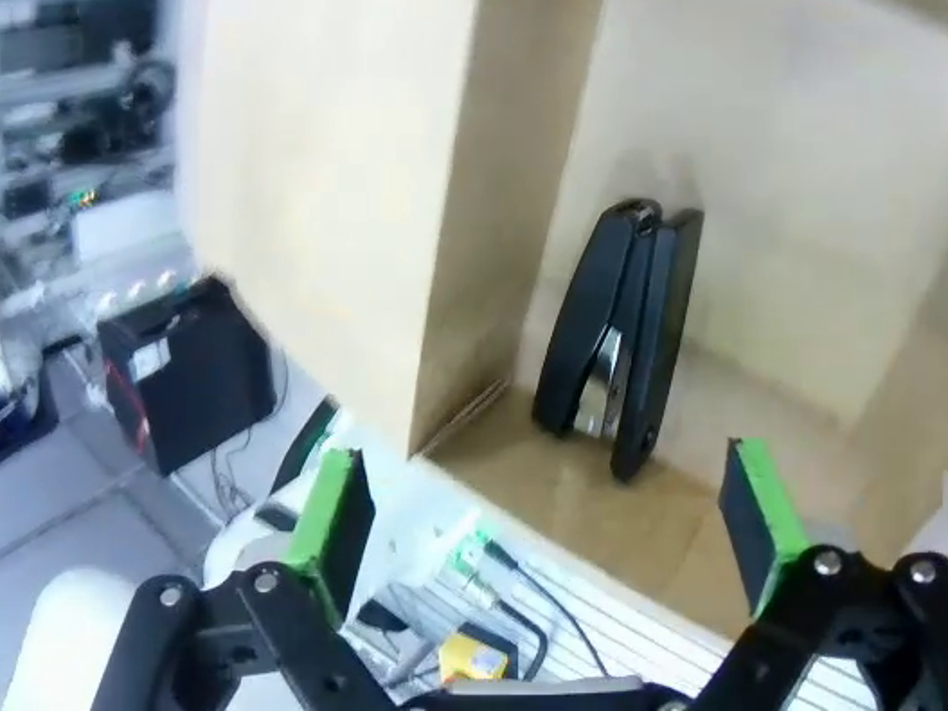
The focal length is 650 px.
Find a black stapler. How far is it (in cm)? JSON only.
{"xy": [612, 351], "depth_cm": 26.8}
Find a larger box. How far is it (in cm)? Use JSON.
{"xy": [472, 45], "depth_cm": 18.4}
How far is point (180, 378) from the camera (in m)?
1.70
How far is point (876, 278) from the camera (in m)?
0.22
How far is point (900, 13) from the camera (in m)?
0.18
